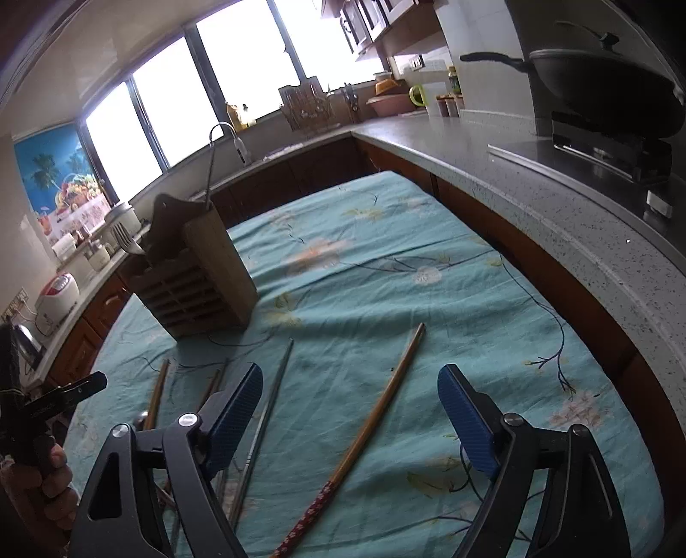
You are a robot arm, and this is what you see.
> please estimate depth for the spot at 501,297
21.0cm
> The spot at 351,74 closer than 300cm to the lens?
yes
> How far does the camera sit from the spot at 175,116?
140.4cm
> Can you tell if the spot at 235,420 is closer to the camera than the spot at 406,82?
yes
> Does the gap between the lens and the spot at 386,492 exceed 20cm?
no
> what is distance of the spot at 465,203 to the camera
35.3cm
